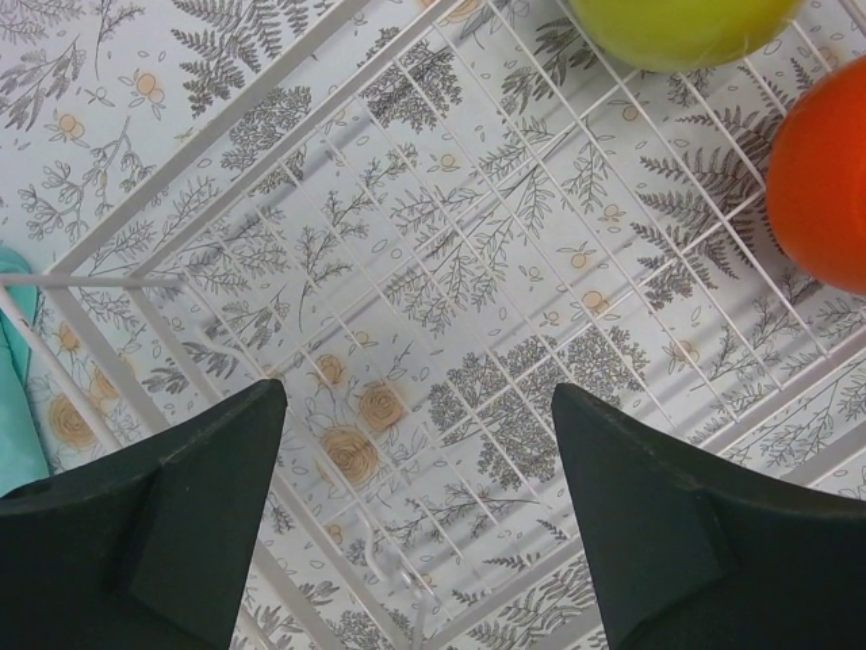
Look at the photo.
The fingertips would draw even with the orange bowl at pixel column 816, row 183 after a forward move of 4.3 in.
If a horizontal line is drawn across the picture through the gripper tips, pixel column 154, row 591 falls below it.
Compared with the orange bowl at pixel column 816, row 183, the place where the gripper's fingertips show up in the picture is lower.
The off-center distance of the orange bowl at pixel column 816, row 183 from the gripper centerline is 6.6 in right.
